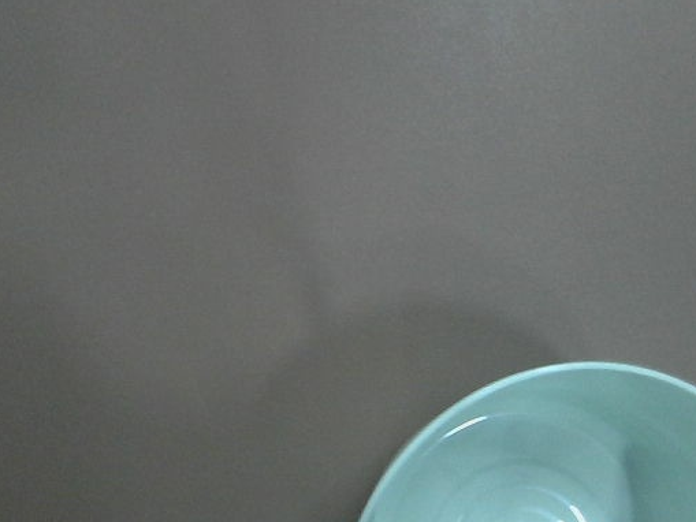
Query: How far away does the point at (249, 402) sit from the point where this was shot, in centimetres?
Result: about 18.0 centimetres
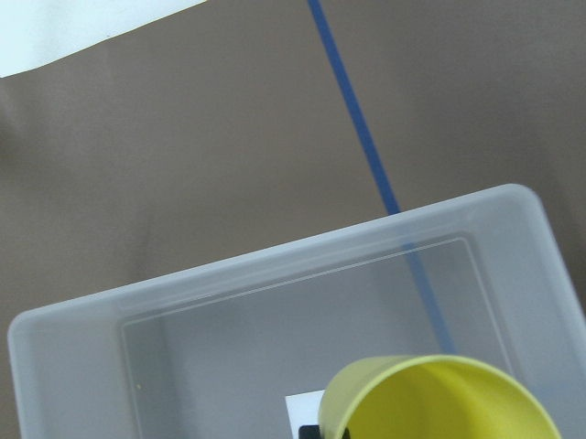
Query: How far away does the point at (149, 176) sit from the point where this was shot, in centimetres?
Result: about 35.2 centimetres
